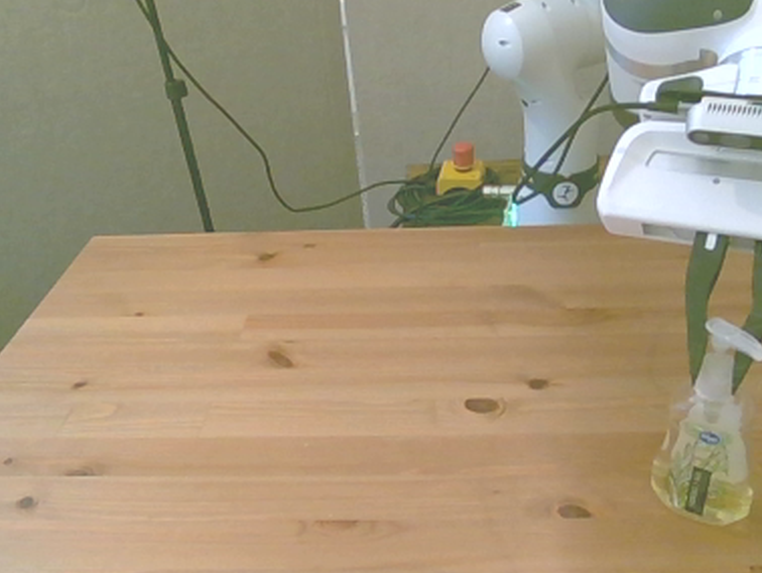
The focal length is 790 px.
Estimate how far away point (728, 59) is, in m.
0.56
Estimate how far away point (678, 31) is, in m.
0.56
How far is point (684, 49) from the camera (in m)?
0.57
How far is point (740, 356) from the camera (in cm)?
49.7
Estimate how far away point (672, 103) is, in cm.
55.1
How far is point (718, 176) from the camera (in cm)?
53.7
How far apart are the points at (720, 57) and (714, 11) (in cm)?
3.4
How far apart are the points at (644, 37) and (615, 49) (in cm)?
3.5
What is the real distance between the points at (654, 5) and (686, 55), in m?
0.05
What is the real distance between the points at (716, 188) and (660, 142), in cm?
5.3
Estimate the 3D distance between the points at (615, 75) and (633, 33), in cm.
6.5
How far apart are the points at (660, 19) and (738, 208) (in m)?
0.15
